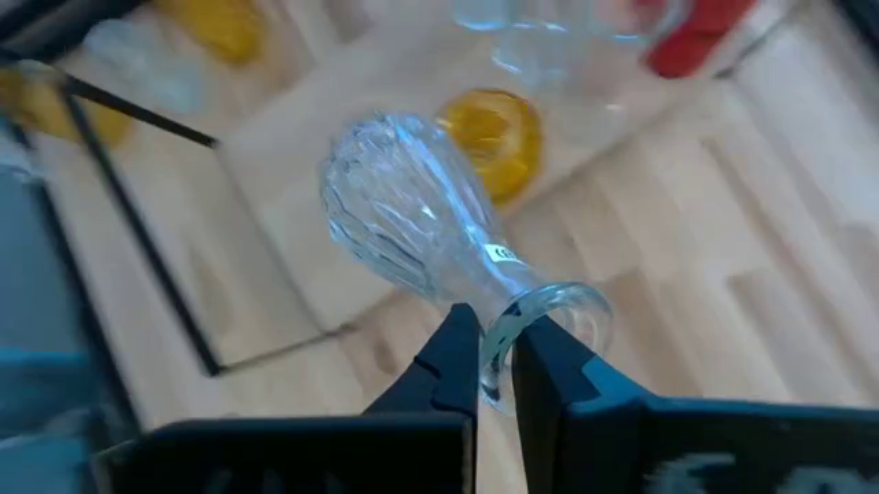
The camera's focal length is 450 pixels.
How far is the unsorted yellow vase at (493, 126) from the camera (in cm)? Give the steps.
Actual size ≈ 6.2 cm
Edges: (469, 91), (529, 178)
Size in pixels = sqrt((529 - 469)^2 + (178 - 91)^2) = 106 px
Distance from the camera = focal length * actual size / size in pixels = 450 * 6.2 / 106 = 26.3 cm
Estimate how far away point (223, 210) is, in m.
0.435
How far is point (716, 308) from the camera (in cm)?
36.5
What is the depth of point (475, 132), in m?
0.259
